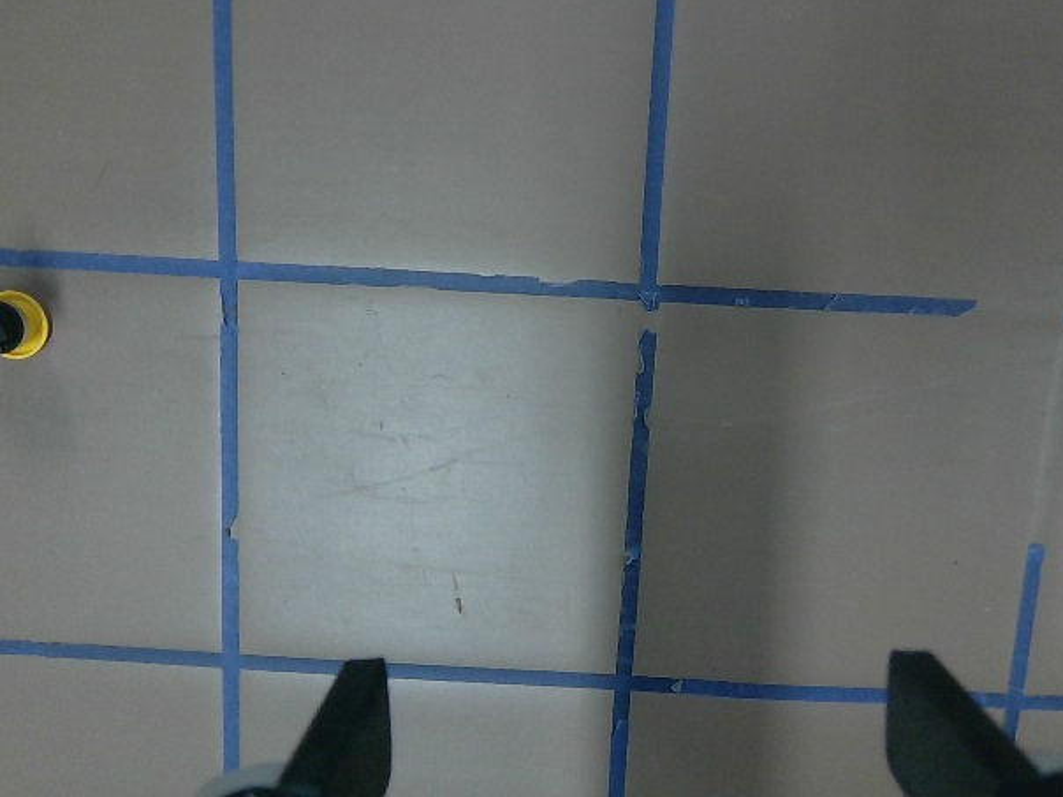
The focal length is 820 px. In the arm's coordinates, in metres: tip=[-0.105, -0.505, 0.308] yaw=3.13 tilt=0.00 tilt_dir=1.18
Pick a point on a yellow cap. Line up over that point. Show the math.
Yellow cap: at (37, 322)
Where the gripper would land: (593, 414)
Gap right in the image ≈ -0.317 m
Gap up in the image ≈ 0.060 m
Image right, in the arm's axes = (cos(yaw), sin(yaw)) = (cos(3.13), sin(3.13)) = (-1.000, 0.012)
Image up, in the arm's axes = (-sin(yaw), cos(yaw)) = (-0.012, -1.000)
Move = gap right × image right + gap up × image up = -0.317 × (-1.000, 0.012) + 0.060 × (-0.012, -1.000) = (0.316, -0.064) m
New position = tip + move = (-0.105, -0.505) + (0.316, -0.064) = (0.211, -0.569) m
Distance to move = √(0.316² + (-0.064)²) = 0.322 m
Lined up already (within 0.02 m)? 0.322 ≥ 0.02, so no
